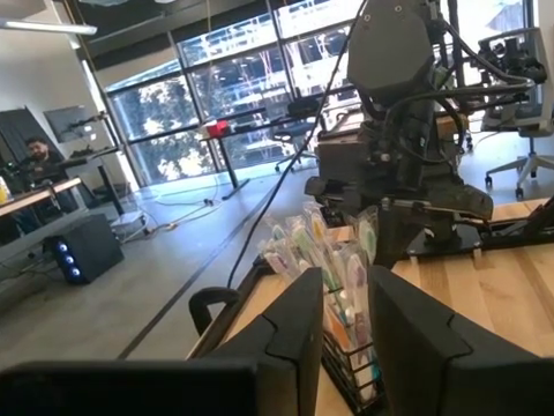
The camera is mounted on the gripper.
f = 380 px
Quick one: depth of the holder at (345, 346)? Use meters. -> The camera is 0.366 meters from the holder at (345, 346).
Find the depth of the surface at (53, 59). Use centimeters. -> 487.8 centimeters, roughly.
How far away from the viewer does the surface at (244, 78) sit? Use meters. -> Somewhere near 4.691 meters.
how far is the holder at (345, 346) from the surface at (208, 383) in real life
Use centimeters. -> 36.0 centimeters or so.
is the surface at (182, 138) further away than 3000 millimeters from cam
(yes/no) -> yes
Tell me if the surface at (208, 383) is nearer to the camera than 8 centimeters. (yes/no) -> yes
